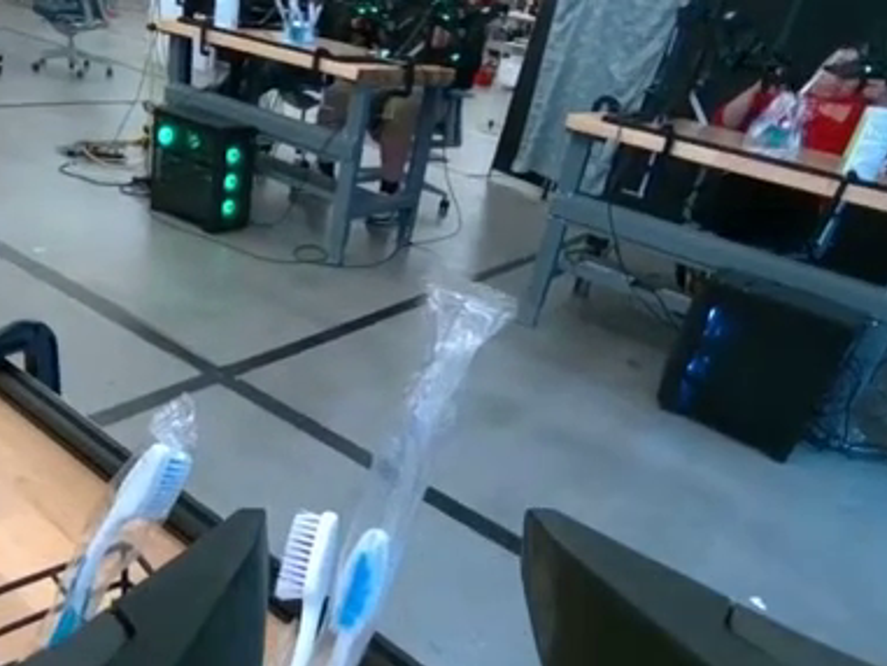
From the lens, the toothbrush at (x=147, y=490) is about 25.1 cm away.
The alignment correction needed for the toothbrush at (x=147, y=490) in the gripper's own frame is 7.3 cm to the left and 5.7 cm down.
